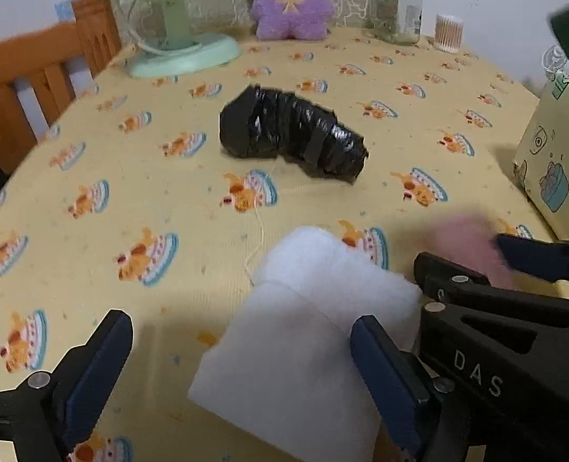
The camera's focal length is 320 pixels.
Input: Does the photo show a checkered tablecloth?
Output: no
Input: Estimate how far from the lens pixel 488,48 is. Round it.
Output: 59 centimetres
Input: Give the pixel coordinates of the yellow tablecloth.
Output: 141,175
